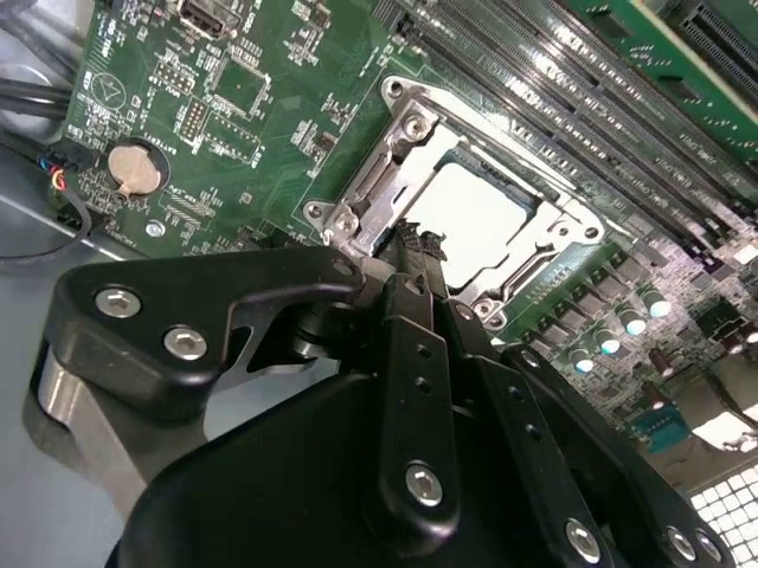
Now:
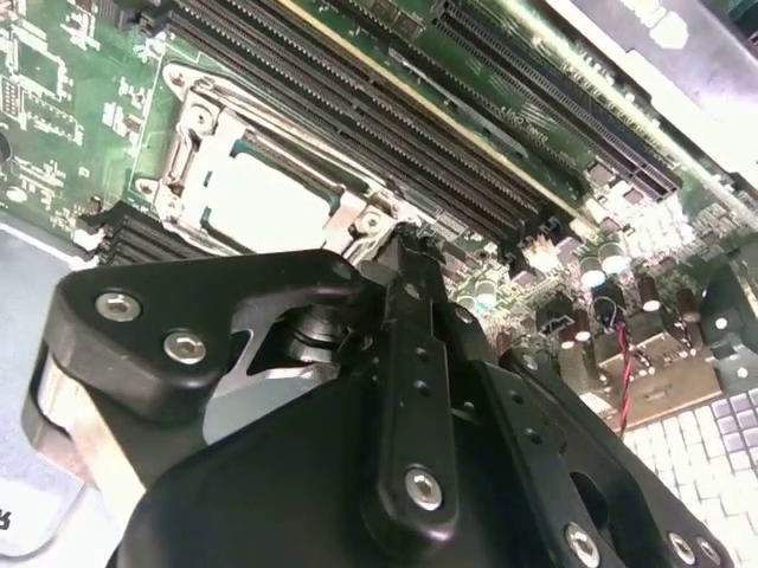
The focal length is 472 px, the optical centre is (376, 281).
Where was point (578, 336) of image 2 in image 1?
[750, 338]
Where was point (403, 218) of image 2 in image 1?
[590, 226]
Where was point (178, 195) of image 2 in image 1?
[358, 215]
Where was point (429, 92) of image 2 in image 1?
[653, 97]
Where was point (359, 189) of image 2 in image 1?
[555, 198]
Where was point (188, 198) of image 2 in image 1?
[370, 217]
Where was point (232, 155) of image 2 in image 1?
[438, 167]
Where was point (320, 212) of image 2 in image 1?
[514, 223]
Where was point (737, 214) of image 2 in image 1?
out of view
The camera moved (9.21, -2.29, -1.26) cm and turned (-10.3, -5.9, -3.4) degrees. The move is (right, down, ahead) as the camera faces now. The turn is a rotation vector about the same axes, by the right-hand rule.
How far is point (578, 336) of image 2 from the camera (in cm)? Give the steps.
Match in image 1: (750, 338)
Lens distortion: small
Corrected for the turn = (750, 338) rotated by (10.3, 5.9, 3.4) degrees = (830, 280)
Disparity in x = 830 - 578 = 252 px
Pixels from centre = 830 - 376 = 454 px
Depth = (focal length * move right - pixels from centre * move ahead) / disparity = (472 * 9.21 - 454 * (-1.26)) / 252 = (4347.12 - (-572.04)) / 252 = 4919.16 / 252 = 19.5 cm
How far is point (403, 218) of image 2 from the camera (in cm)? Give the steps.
Match in image 1: (590, 226)
Lens distortion: small
Corrected for the turn = (590, 226) rotated by (10.3, 5.9, 3.4) degrees = (667, 147)
Disparity in x = 667 - 403 = 264 px
Pixels from centre = 667 - 376 = 291 px
Depth = (focal length * move right - pixels from centre * move ahead) / disparity = (472 * 9.21 - 291 * (-1.26)) / 264 = (4347.12 - (-366.66)) / 264 = 4713.78 / 264 = 17.9 cm
